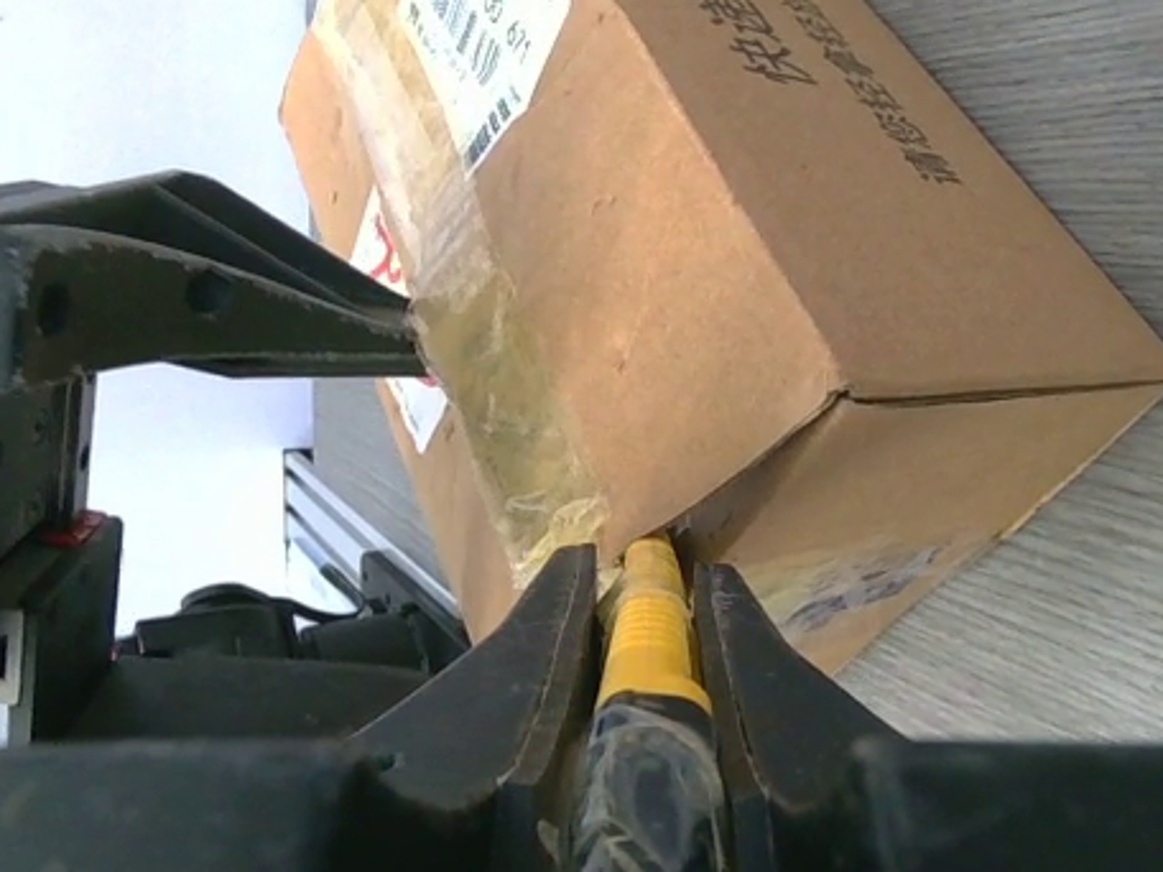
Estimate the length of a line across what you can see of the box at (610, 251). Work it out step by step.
Physical size ≈ 16.5 cm
Edge pixels: (398, 437), (876, 19)
Apparent size = √((876 − 398)² + (437 − 19)²) = 635 px
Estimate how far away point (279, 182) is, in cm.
71.6
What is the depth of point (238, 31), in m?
0.675
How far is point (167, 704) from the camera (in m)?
0.225
